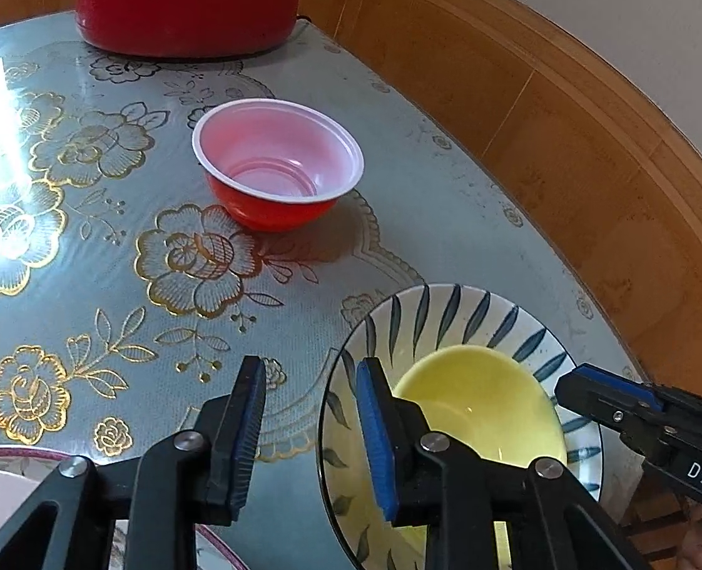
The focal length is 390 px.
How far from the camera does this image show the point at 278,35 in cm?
42.4

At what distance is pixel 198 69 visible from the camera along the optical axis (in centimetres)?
37.5

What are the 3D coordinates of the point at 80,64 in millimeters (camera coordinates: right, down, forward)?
(-322, -267, 321)

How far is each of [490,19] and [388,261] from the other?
42.04 inches

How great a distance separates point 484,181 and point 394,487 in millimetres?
408

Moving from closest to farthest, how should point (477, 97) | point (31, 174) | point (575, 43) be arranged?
point (31, 174), point (575, 43), point (477, 97)

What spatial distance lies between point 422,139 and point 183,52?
0.992ft

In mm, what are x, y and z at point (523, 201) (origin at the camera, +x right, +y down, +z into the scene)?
(533, -247, 1073)

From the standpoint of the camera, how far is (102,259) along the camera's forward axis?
0.211m

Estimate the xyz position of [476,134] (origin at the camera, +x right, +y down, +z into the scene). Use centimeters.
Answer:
(41.2, -47.4, 111.9)

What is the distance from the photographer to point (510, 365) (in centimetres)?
19.8

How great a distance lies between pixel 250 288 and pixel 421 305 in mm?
107

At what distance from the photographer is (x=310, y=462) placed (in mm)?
192

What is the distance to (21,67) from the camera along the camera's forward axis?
287 mm

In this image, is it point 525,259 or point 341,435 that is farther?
point 525,259

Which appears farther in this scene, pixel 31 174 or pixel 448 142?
pixel 448 142

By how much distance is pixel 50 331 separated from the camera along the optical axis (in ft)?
0.567

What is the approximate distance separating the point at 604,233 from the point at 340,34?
1.299m

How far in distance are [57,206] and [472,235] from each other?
35.4cm

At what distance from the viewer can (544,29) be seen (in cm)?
79.6

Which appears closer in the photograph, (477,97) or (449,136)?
(449,136)

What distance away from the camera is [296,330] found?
23.5 cm

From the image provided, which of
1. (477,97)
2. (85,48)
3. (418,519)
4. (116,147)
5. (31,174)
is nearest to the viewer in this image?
(418,519)
